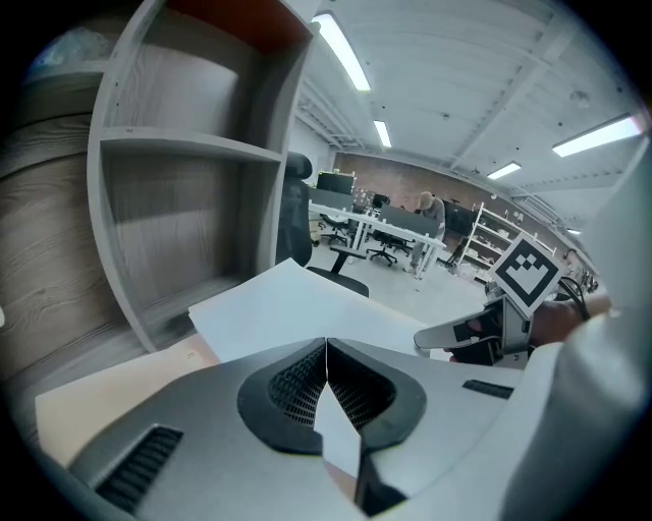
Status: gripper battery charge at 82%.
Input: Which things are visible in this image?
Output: Visible are gripper jaws, a white sheet, a tan sheet-like item, a grey shelving unit, office chairs, desks, a white rack, ceiling lights, a person in the background, and a device bearing a black-and-white square marker.
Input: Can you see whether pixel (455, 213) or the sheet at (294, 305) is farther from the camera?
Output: pixel (455, 213)
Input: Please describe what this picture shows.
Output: The picture shows a wide-angle view from a gripper positioned near white and tan sheet-like items and a grey wooden shelving unit, with an office containing desks and chairs in the background.
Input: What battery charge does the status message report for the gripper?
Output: The reported gripper battery charge is 82%.
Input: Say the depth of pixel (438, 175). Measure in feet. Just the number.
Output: 11
